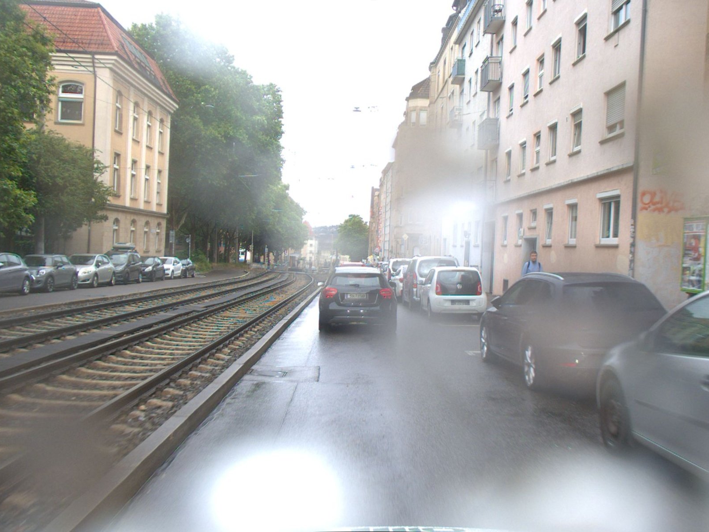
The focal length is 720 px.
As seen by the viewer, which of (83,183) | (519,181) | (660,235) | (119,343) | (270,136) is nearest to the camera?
(119,343)

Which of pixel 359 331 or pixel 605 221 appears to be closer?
pixel 359 331

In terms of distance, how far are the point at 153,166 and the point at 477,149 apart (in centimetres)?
3025

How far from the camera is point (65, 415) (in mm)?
7174

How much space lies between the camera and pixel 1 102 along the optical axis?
84.0 ft

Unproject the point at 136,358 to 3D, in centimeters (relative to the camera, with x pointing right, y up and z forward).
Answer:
(-340, -138, 1124)

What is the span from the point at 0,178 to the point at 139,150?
990 inches

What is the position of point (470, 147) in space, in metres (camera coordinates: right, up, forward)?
(6.81, 6.64, 41.80)

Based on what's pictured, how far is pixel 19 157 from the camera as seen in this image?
3072 centimetres

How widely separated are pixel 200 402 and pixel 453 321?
13.0m

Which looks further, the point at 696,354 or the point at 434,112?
the point at 434,112

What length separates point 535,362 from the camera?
8.90m

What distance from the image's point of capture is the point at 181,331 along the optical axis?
51.0ft

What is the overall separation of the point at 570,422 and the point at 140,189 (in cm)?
5157

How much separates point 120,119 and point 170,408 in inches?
1850

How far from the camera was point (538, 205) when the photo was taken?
85.7ft

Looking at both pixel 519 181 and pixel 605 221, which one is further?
pixel 519 181

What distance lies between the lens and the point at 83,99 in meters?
47.5

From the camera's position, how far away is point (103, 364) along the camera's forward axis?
1040 centimetres

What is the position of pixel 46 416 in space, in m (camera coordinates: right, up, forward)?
(-3.03, -1.41, 7.12)

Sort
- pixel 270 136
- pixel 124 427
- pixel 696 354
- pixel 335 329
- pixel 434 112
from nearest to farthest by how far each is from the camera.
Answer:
pixel 696 354, pixel 124 427, pixel 335 329, pixel 434 112, pixel 270 136

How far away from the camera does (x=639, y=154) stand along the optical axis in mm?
17031

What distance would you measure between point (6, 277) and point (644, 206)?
1996 cm
